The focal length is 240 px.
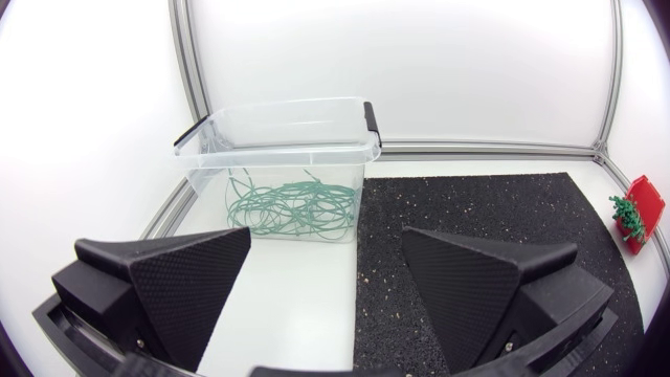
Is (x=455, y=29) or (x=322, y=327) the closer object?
(x=322, y=327)

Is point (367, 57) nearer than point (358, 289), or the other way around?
point (358, 289)

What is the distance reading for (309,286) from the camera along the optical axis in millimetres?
298

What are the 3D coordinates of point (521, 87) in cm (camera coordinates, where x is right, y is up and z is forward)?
(49.7, 21.1, 41.8)

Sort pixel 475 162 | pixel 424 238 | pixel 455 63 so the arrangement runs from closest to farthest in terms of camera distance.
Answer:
pixel 424 238 < pixel 455 63 < pixel 475 162

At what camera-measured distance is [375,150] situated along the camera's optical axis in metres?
0.243

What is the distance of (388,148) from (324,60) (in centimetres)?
24.1

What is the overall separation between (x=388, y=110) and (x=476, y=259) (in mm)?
499

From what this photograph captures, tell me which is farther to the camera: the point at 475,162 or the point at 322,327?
the point at 475,162

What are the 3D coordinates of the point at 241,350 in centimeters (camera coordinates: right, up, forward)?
(-10.4, -22.2, 21.9)

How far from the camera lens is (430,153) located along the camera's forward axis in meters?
0.518

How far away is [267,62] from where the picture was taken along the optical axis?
1.561ft

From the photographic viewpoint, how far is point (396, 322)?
0.754 feet

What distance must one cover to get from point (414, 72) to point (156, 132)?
55.6cm

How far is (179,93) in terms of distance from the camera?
45.2 cm

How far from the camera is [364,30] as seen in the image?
420 millimetres

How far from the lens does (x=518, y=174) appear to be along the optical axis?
0.421 metres

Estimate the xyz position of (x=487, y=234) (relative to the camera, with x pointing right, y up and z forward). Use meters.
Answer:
(0.264, -0.103, 0.312)

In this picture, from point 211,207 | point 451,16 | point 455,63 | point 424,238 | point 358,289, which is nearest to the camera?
point 424,238

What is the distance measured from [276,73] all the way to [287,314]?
46.4 centimetres

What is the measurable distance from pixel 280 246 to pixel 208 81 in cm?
42.9

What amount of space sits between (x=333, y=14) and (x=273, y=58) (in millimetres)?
160

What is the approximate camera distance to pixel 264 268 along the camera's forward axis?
12.81 inches
